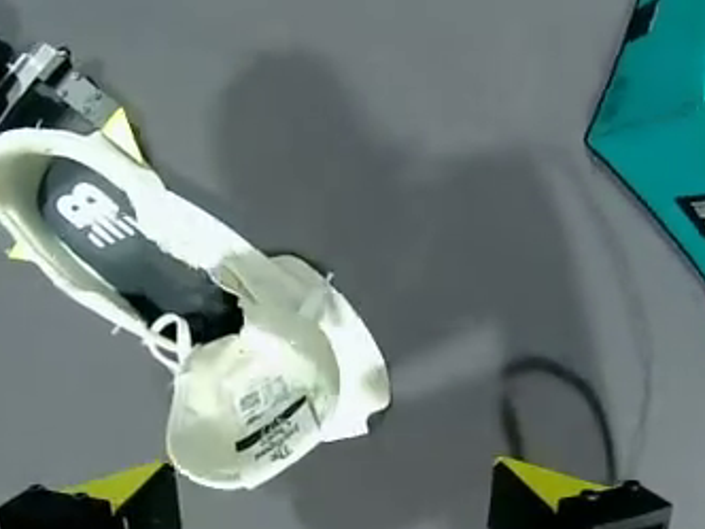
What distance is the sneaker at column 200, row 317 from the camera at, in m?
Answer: Looks like 0.274 m.
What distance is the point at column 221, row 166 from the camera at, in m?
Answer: Looks like 0.302 m.
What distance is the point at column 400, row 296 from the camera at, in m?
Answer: Looks like 0.322 m.
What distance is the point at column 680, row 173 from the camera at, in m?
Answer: Looks like 0.271 m.
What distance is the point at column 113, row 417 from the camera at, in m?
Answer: Looks like 0.296 m.
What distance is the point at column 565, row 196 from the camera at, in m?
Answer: Looks like 0.336 m.
